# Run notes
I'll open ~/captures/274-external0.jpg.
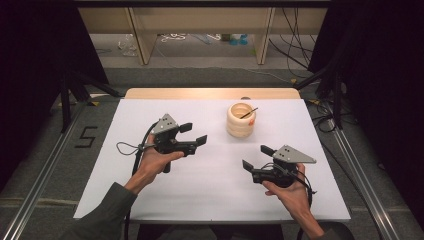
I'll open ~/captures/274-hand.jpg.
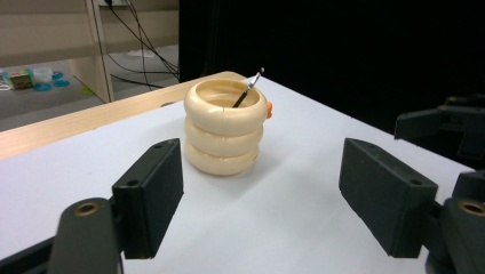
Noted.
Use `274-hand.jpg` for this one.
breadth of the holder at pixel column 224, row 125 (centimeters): 9.2
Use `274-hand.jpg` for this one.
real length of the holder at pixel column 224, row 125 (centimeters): 13.0
